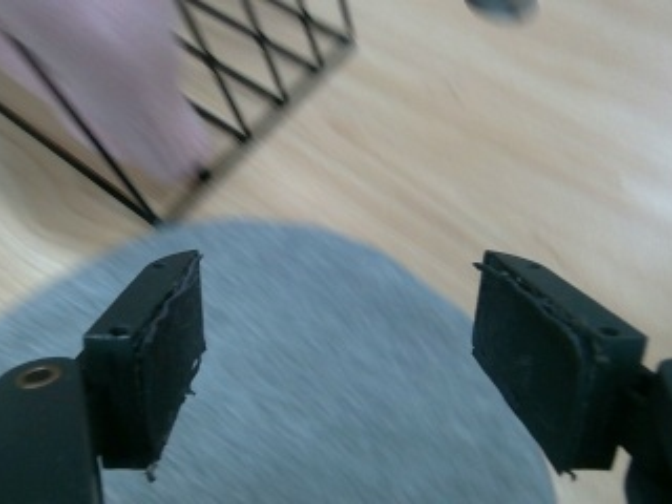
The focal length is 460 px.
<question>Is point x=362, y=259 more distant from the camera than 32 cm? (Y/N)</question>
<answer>N</answer>
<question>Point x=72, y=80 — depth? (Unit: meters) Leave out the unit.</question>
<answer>0.152</answer>
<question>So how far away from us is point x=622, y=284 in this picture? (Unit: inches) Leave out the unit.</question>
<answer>8.6</answer>
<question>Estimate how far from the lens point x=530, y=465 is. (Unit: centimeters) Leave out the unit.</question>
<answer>17.1</answer>
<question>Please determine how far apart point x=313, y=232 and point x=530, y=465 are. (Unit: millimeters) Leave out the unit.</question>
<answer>123</answer>
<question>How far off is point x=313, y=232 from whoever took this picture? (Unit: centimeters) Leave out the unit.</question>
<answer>20.5</answer>
